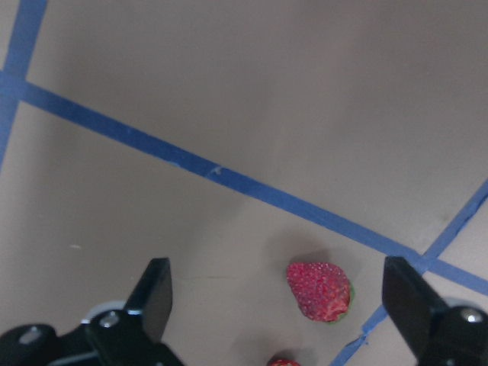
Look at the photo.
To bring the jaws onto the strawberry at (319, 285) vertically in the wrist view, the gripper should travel 2.2 centimetres down.
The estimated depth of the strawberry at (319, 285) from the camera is 18.9 centimetres.
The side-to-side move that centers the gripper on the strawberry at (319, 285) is 2.4 centimetres to the right.
